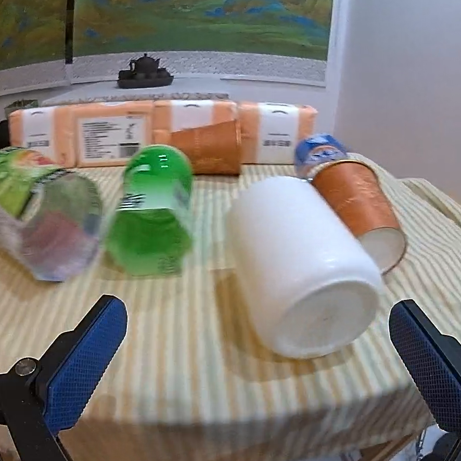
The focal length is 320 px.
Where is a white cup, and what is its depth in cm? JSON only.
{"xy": [302, 265], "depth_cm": 14.7}
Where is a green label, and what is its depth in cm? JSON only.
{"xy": [35, 208], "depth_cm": 16.5}
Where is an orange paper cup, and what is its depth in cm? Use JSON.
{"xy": [361, 208], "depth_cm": 23.1}
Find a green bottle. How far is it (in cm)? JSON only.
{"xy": [150, 208], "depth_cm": 19.9}
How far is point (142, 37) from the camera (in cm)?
152.0
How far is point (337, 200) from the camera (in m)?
0.249
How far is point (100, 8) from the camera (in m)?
1.380
